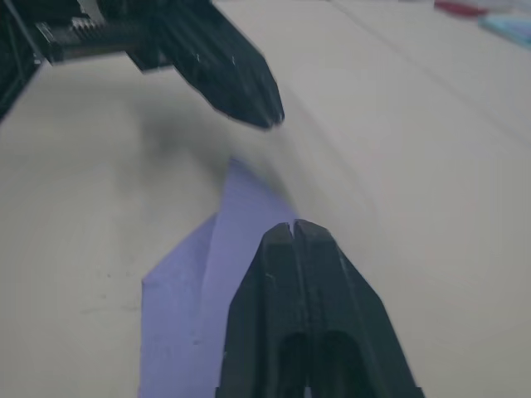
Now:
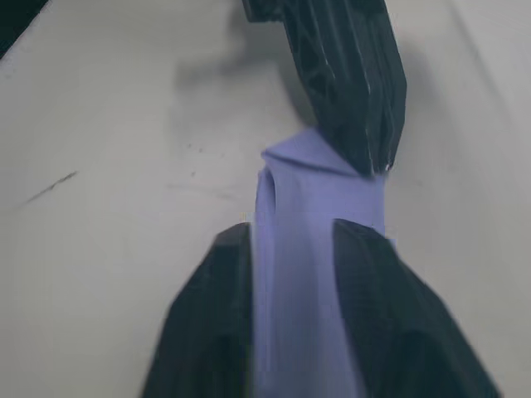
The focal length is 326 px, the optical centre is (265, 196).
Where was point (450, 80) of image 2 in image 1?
[295, 155]
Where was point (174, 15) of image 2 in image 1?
[76, 151]
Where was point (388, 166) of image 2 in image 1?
moved
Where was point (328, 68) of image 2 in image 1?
moved
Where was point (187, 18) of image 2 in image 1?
[87, 151]
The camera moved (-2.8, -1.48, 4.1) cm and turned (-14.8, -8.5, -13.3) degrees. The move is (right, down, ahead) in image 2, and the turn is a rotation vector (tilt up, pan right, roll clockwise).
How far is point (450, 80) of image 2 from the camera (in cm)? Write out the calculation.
Same point in image 1: (295, 155)
Lens distortion: small
Corrected for the turn = (295, 155) rotated by (14.8, 8.5, 13.3) degrees = (368, 78)
Shift in x = 368 − 450 = -82 px
Pixels from centre = 368 − 265 = 103 px
Depth = (focal length × move right − pixels from centre × move ahead) / shift = (326 × (-2.8) − 103 × 4.1) / (-82) = (-912.8 − 422.3) / (-82) = -1335.1 / (-82) = 16.3 cm
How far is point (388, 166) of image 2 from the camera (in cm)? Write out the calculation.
Same point in image 1: it moved, so can't triangulate
Depth by eye ≈ 11.6 cm
